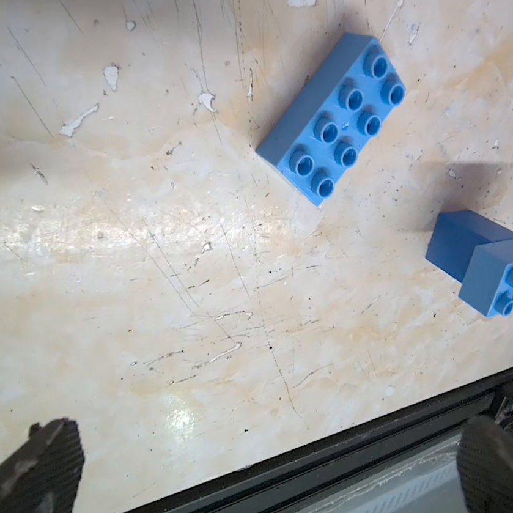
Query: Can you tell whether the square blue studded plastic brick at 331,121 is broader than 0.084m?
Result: No
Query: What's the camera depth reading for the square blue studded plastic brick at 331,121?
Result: 0.164m
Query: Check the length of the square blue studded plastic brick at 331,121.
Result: 0.061m
